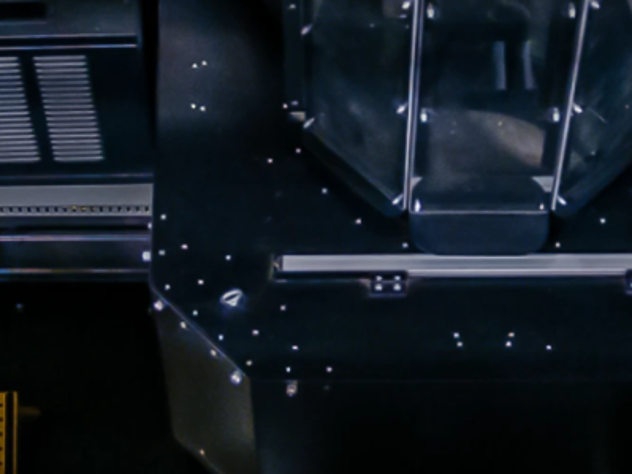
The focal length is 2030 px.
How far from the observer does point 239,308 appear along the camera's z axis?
3.21 meters

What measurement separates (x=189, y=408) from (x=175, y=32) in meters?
0.66

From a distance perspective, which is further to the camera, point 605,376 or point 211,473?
point 211,473

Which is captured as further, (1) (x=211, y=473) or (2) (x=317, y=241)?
(1) (x=211, y=473)

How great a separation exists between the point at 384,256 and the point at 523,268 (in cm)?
22

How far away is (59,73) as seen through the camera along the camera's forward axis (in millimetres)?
4048

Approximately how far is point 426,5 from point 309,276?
0.48 meters

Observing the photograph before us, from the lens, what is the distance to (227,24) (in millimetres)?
3497

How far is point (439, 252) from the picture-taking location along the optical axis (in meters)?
3.25

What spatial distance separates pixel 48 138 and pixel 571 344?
4.83 ft

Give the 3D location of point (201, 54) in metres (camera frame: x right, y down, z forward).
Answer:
(-0.20, -0.31, 3.46)

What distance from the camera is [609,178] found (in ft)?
10.9

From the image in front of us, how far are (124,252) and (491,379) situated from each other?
5.02 feet

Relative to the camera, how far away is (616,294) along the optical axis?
10.6 ft

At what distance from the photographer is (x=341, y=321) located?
10.5 ft

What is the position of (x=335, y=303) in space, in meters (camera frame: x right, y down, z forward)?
(0.03, 0.11, 3.23)

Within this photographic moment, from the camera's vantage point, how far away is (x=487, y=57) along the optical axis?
3177 millimetres

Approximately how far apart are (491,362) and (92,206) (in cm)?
146

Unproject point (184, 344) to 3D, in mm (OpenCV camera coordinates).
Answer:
(-215, 176, 3308)

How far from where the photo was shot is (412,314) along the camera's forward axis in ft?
10.6
